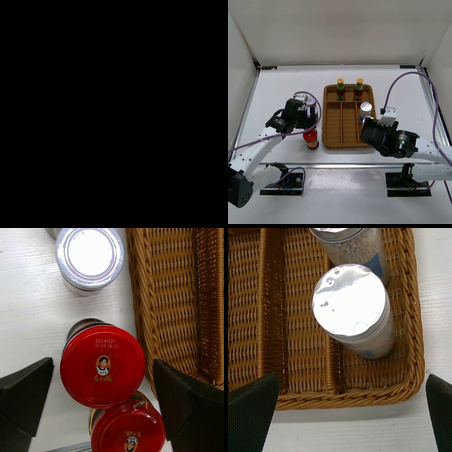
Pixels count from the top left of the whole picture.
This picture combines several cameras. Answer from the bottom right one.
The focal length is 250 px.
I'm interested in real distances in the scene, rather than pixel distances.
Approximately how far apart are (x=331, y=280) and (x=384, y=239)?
0.201 m

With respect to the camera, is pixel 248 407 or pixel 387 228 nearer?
pixel 248 407

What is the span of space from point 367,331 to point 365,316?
11 millimetres

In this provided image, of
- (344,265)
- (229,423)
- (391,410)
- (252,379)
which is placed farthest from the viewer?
(252,379)

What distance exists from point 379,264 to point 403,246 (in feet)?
0.138

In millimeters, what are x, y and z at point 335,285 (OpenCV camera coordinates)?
(-3, -40, 188)

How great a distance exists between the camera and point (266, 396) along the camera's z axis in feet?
0.436

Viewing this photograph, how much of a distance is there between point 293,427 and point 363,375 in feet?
0.404

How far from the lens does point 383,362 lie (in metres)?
0.318

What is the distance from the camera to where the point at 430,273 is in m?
0.331

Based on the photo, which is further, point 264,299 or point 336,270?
point 264,299

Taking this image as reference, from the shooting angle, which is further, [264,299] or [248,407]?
[264,299]

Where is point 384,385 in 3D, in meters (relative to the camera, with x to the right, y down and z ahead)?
(0.059, 0.060, 0.319)

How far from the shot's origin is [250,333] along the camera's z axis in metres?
0.378

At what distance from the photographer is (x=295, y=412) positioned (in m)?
0.348

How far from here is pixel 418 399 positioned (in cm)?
30.8

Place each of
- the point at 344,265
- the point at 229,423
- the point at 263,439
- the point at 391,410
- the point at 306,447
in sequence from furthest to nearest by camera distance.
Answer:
1. the point at 306,447
2. the point at 391,410
3. the point at 344,265
4. the point at 263,439
5. the point at 229,423

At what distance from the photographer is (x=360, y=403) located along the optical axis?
0.865 feet

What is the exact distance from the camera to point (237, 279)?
40.1 centimetres

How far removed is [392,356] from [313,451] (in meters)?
0.168

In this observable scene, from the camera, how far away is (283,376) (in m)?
0.347

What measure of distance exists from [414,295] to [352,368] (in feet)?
0.410

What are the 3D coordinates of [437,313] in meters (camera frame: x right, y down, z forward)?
(0.129, -0.035, 0.320)
